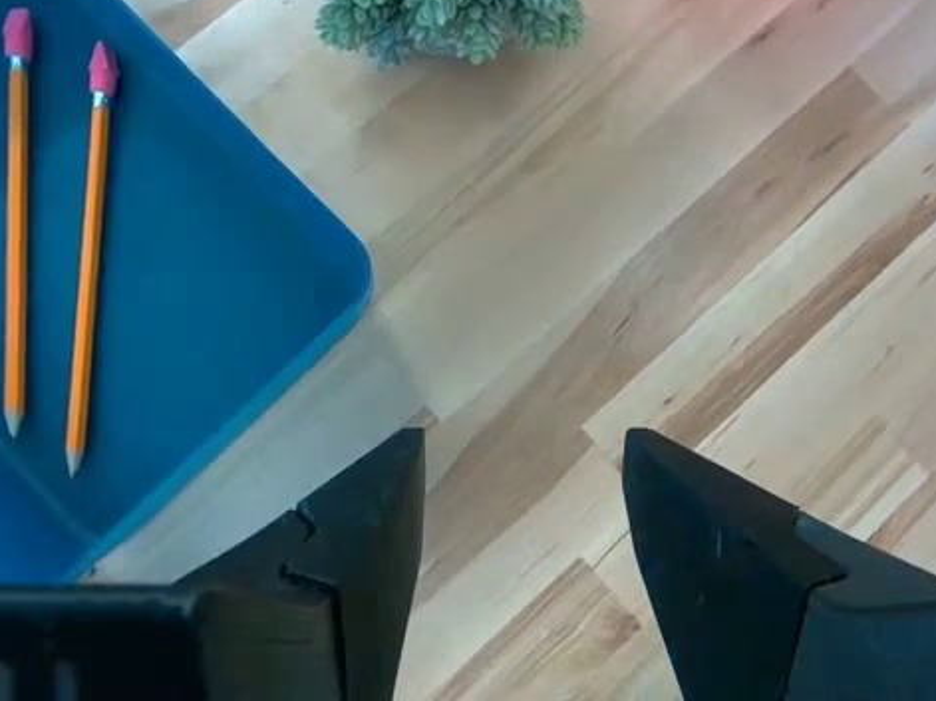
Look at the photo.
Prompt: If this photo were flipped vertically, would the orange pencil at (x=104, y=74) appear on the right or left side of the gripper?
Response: Left.

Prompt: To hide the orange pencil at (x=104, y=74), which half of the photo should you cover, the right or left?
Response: Left.

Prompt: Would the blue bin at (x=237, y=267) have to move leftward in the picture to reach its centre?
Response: No.

